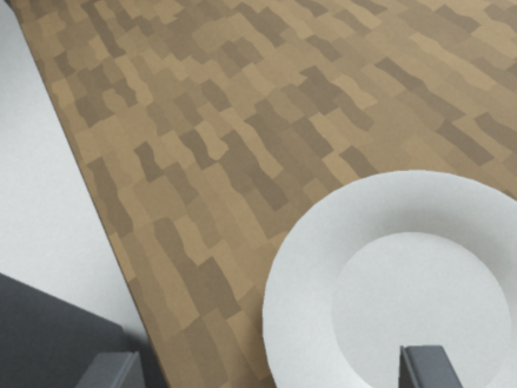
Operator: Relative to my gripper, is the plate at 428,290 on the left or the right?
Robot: That's right.
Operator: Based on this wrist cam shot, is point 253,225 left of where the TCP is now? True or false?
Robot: True
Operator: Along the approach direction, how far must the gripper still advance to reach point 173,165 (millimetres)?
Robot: 184 millimetres ahead.
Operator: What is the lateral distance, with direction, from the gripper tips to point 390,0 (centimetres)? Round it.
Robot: My estimate is 8 centimetres to the right.
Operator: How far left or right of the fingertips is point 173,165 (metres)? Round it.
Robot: I'd say 0.08 metres to the left.
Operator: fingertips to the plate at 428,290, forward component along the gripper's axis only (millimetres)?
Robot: Looks like 89 millimetres.
